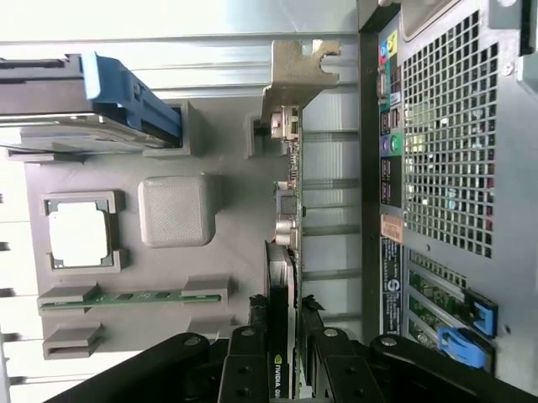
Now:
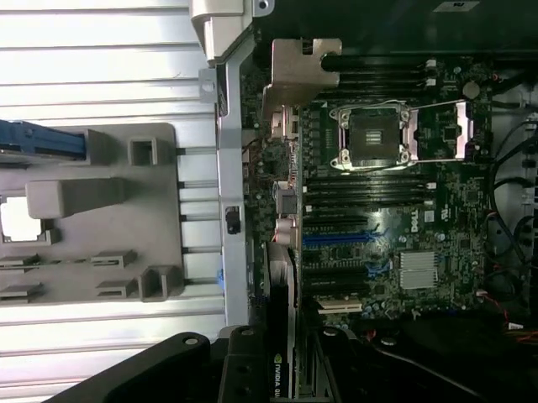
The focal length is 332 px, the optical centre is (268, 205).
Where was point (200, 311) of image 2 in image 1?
hidden
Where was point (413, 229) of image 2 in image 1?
out of view
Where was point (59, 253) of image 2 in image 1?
[128, 283]
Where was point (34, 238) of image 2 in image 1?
[97, 263]
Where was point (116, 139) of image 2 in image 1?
[213, 120]
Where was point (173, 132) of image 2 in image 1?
hidden
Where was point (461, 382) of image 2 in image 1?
on the gripper
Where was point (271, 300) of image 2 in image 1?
on the gripper
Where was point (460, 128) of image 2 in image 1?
out of view
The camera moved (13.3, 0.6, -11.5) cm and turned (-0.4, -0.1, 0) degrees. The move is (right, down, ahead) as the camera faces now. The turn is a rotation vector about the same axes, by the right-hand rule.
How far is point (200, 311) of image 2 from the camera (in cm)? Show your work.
Same point in image 1: hidden, so can't triangulate
Depth ≈ 41.2 cm
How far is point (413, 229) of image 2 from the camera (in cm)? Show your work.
Same point in image 1: out of view, so can't triangulate
Depth ≈ 39.4 cm
